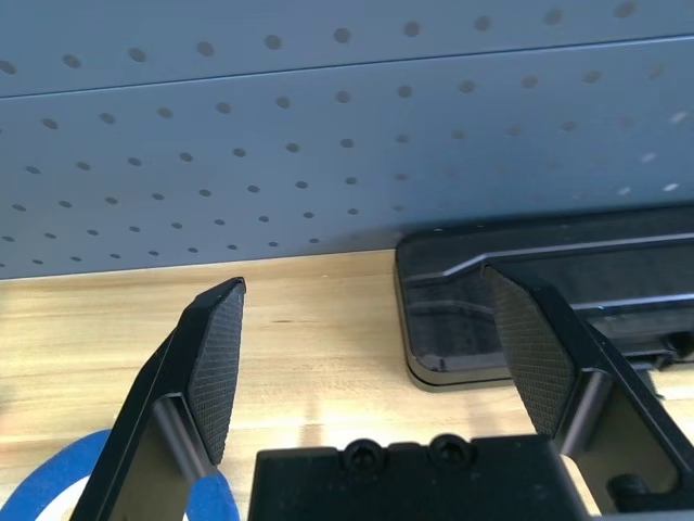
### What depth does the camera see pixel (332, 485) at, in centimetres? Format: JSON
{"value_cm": 6.5}

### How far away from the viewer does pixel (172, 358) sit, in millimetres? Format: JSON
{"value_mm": 85}

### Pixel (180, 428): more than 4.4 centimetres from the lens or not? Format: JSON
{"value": true}

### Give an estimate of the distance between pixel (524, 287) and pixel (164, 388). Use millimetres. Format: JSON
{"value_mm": 86}

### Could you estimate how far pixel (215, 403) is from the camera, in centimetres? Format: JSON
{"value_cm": 9.2}

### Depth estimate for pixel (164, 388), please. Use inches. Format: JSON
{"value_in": 3.0}

